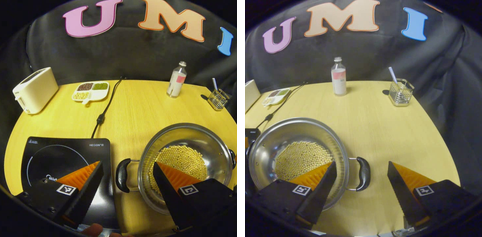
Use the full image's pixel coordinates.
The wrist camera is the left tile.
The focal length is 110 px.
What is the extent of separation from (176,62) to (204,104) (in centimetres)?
28.4

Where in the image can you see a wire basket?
(217, 98)

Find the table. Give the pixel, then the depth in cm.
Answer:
(141, 108), 38.1 cm

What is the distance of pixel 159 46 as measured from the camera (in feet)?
1.127

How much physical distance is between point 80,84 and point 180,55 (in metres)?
0.543

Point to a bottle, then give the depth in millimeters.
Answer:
(177,84), 365 millimeters

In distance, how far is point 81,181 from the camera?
0.294ft

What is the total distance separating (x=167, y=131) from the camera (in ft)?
0.714

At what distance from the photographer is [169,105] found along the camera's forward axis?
0.389 m

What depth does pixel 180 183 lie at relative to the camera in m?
0.075

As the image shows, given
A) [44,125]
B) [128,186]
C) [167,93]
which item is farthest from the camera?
[167,93]

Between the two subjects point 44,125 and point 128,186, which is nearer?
point 128,186

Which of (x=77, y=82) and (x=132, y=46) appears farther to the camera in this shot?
(x=77, y=82)

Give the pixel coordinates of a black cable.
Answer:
(101, 116)

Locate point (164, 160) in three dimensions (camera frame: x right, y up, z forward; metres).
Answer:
(0.113, -0.118, 0.224)

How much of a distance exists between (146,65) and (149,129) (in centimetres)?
36.4

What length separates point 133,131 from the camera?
31.1 centimetres

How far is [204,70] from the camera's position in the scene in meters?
0.408

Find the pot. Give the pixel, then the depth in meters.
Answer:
[185,161], 0.210 meters

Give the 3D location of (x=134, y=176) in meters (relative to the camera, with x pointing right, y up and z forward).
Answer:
(0.036, -0.159, 0.217)

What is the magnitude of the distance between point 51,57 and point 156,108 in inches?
24.97

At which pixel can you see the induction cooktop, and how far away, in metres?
(65, 158), 0.206 metres

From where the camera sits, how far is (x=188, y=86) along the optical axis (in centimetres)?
51.4
